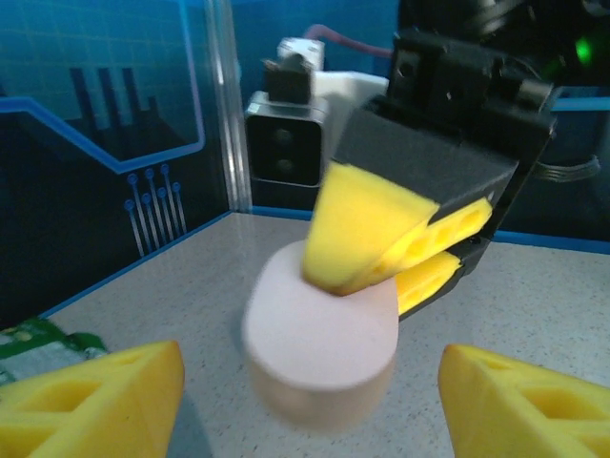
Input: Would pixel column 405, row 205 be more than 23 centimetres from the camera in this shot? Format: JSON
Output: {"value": false}
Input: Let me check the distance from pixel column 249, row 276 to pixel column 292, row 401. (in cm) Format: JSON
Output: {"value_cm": 45.8}
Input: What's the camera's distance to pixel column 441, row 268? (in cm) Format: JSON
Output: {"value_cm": 13.8}
